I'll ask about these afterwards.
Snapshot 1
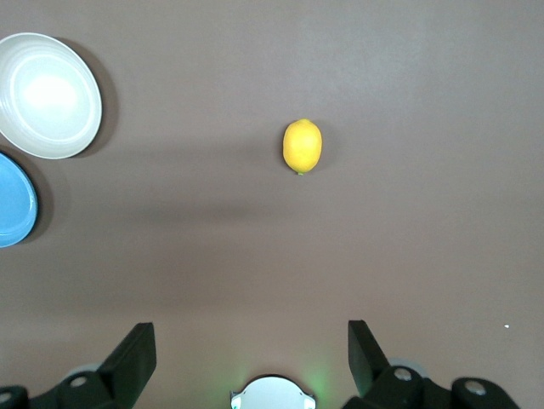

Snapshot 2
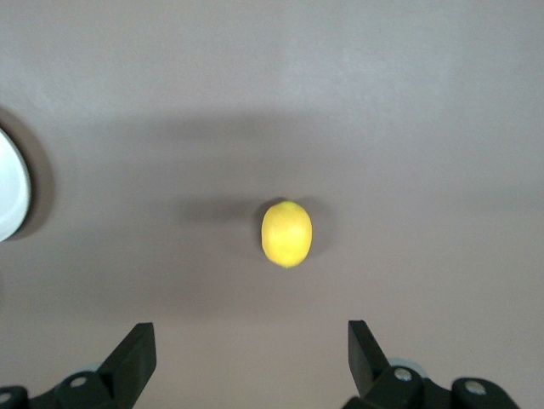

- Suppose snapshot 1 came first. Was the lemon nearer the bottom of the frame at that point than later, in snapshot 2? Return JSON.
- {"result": "no"}
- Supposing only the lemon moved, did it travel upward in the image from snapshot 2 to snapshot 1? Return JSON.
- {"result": "yes"}
